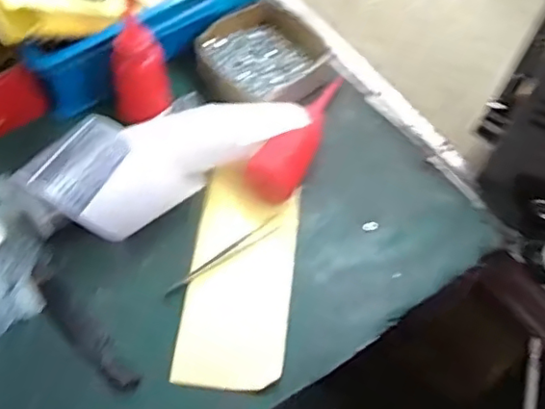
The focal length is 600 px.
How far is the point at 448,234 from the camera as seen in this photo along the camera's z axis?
1.789 ft

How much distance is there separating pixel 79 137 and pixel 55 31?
0.352 ft

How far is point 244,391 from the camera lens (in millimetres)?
479

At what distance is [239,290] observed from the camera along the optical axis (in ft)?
1.711

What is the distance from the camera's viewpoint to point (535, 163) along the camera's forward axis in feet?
1.792

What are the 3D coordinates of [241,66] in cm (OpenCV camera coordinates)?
(-3.3, -14.5, 62.5)

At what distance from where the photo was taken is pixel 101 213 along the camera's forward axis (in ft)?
1.640

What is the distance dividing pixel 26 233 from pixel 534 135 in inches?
18.01

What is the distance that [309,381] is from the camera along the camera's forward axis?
0.484 m

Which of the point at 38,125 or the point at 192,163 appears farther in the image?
the point at 38,125

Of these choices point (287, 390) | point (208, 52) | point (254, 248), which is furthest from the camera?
point (208, 52)

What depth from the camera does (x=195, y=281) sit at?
0.524 m

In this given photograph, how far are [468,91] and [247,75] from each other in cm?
25.0

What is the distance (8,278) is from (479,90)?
0.521 meters

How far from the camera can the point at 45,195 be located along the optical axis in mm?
485

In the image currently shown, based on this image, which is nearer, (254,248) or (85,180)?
(85,180)

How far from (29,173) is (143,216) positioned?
10.1 cm

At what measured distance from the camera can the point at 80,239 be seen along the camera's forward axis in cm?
53.7

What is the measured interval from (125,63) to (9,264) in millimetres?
205

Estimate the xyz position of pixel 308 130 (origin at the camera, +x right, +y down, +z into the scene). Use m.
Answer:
(0.034, -0.071, 0.573)

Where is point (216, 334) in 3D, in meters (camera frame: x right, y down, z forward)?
(-0.046, 0.107, 0.501)

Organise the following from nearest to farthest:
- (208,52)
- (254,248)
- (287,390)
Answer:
(287,390)
(254,248)
(208,52)
